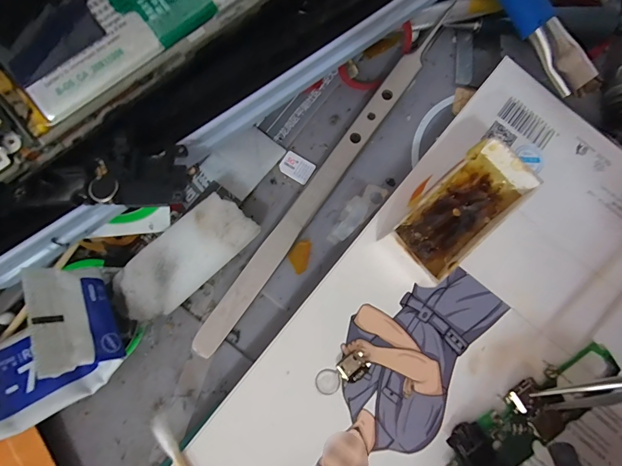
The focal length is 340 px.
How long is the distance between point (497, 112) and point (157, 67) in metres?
0.12

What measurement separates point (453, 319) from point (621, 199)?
3.15 inches

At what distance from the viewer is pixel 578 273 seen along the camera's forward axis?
11.8 centimetres

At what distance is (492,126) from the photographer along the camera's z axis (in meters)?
0.12

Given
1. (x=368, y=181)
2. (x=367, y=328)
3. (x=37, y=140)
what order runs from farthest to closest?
(x=368, y=181)
(x=367, y=328)
(x=37, y=140)

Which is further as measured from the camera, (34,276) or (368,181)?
(368,181)

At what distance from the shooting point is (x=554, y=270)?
118mm

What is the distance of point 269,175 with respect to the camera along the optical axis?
12.9 cm

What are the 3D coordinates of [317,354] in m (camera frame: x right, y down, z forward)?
(0.002, 0.039, 0.108)

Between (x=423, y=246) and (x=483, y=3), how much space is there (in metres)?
0.10

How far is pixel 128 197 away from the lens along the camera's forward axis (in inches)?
3.50

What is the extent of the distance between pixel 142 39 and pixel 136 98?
1.5 cm

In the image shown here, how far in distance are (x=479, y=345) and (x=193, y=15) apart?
13.0 centimetres

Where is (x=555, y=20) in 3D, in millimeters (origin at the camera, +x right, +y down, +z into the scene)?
(89, -77, 123)

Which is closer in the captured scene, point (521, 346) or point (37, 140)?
point (37, 140)

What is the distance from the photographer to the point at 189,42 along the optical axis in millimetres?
91

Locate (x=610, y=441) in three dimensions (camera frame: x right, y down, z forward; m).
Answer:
(0.097, 0.068, 0.109)

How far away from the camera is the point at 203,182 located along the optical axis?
0.13 metres

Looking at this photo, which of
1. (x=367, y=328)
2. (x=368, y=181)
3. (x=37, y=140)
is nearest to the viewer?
(x=37, y=140)

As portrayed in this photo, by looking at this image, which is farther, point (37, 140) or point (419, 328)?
point (419, 328)

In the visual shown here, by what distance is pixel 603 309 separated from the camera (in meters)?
0.12

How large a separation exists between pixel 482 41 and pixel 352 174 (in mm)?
83

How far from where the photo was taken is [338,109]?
136mm
